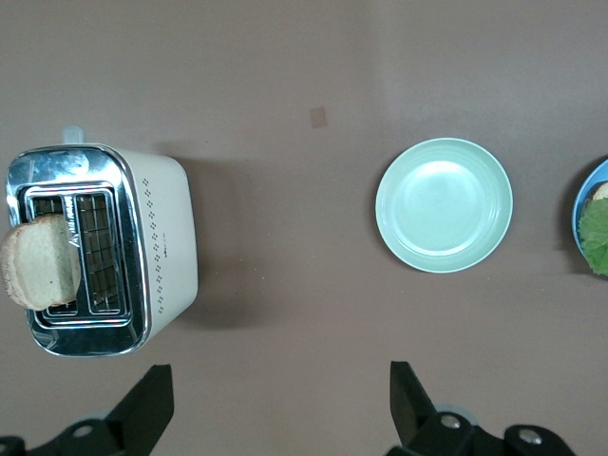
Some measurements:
Q1. how wide the mint-green plate is in centimeters? Round it. Write numbers in words.
A1. twenty centimetres

Q2. Need depth of the toaster from the camera. Measure in centimeters. Round it. Write numbers in words.
A2. forty centimetres

